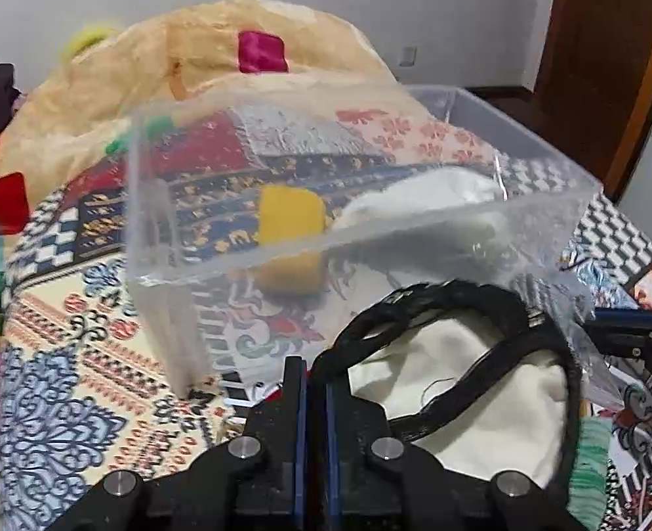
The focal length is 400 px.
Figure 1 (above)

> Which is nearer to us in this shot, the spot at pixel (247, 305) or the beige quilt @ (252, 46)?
That's the spot at pixel (247, 305).
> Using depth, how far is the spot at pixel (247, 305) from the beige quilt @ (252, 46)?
My estimate is 0.590 m.
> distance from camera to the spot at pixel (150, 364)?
0.184 m or so.
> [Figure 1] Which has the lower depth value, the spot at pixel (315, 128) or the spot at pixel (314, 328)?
The spot at pixel (314, 328) is nearer the lens.
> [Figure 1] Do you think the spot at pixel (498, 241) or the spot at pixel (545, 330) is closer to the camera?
Should be the spot at pixel (545, 330).
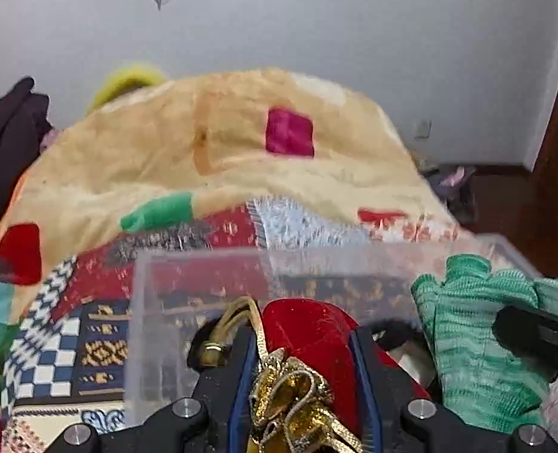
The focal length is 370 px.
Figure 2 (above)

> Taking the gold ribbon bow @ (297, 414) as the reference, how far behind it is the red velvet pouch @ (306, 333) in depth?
Approximately 0.026 m.
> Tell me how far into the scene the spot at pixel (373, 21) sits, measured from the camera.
Its depth is about 1.309 m.
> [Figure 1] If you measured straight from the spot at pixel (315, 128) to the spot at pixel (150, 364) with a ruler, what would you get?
0.200 m or so.
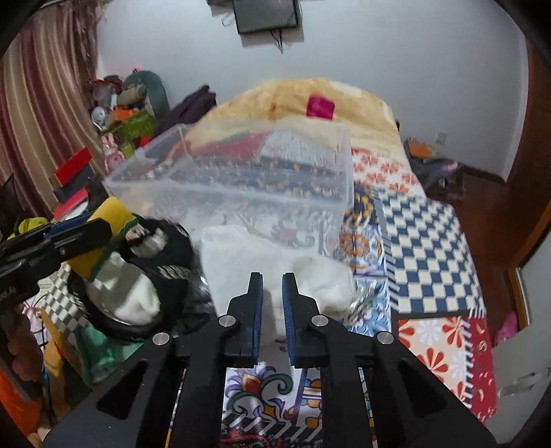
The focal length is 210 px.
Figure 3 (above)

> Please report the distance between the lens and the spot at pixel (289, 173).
About 0.296 m.
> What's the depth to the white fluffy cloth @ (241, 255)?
Estimated at 0.140 m.
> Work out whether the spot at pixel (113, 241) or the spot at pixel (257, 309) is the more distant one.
The spot at pixel (113, 241) sits farther back.
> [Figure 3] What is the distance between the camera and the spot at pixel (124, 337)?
Roughly 0.109 m from the viewpoint.
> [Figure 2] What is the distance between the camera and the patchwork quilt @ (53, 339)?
Its depth is about 0.226 m.
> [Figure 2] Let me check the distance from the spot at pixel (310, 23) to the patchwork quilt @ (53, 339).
Best guess: 1.388 m.
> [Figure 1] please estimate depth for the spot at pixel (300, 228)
Roughly 0.216 m from the viewpoint.
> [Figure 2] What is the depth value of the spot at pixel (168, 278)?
That's 0.200 m.
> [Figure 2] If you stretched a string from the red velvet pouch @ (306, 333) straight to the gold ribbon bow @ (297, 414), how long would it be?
Estimated: 0.032 m.
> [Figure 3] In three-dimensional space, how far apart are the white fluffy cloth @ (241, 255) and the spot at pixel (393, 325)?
Approximately 0.134 m.
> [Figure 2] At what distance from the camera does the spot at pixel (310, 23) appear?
That's 1.273 m.
